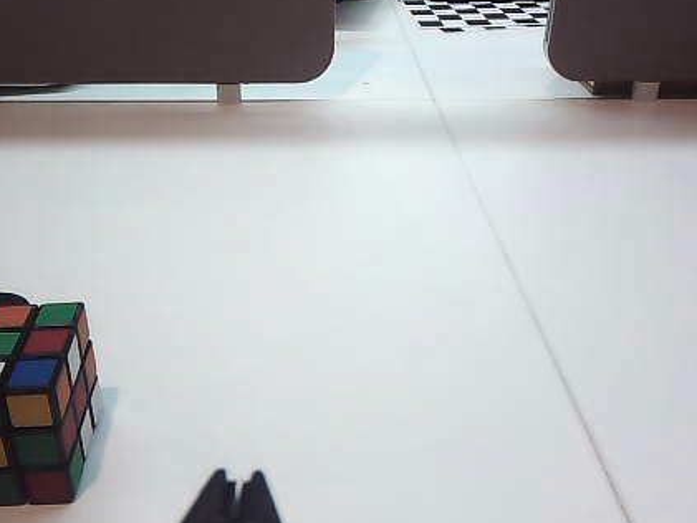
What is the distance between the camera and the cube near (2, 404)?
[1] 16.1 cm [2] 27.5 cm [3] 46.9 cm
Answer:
2
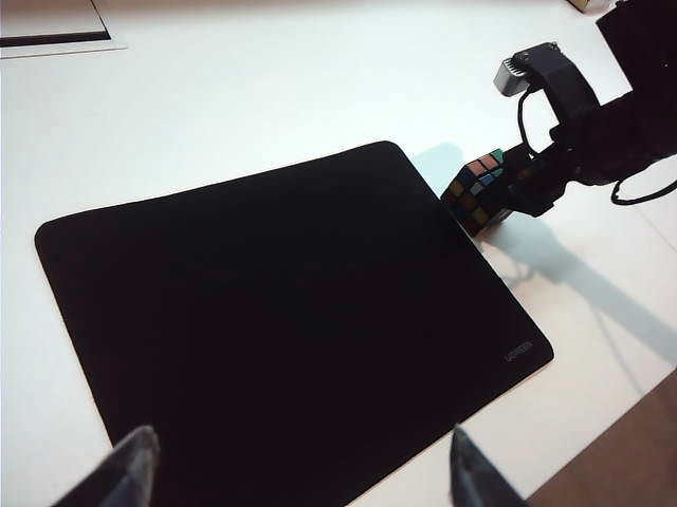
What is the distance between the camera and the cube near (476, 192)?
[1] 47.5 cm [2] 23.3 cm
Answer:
1
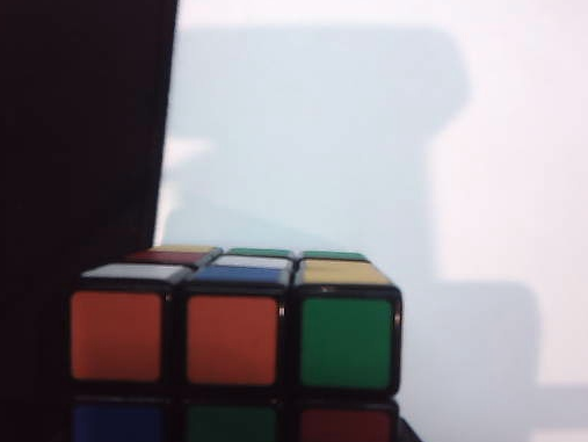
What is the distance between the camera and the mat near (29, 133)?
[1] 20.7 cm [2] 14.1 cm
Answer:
2
